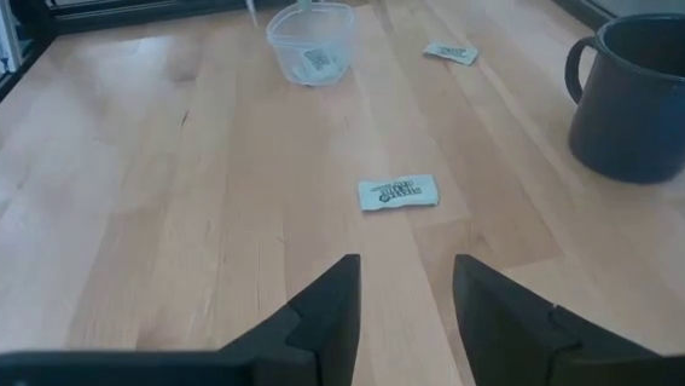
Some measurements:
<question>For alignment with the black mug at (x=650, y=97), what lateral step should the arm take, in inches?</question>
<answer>6.8 inches right</answer>
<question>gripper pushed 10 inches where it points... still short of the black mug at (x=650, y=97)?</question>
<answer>no</answer>
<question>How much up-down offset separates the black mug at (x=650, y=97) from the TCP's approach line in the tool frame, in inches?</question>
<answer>1.6 inches up</answer>
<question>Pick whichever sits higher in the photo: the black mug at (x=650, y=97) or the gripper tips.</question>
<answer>the black mug at (x=650, y=97)</answer>
